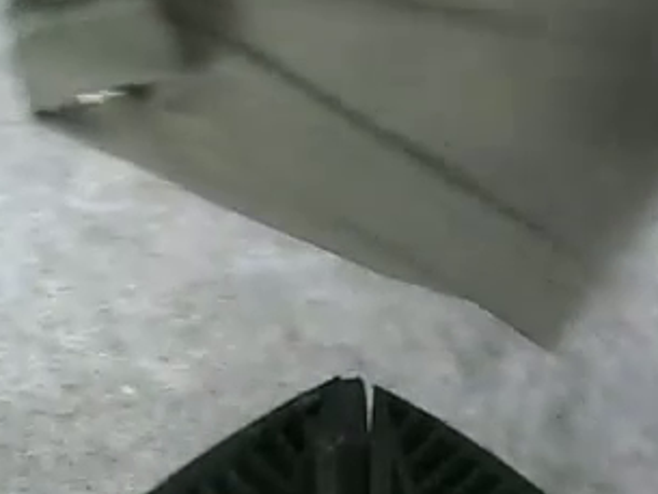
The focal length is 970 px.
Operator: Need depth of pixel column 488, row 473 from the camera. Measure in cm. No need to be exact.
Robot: 11 cm
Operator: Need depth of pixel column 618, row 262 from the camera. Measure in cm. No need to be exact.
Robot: 18 cm
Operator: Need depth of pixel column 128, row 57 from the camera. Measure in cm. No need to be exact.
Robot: 15 cm
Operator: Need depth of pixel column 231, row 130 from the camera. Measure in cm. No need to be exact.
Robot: 17 cm
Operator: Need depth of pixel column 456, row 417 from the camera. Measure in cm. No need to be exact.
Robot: 20 cm
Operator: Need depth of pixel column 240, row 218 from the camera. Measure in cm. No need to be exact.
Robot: 18 cm
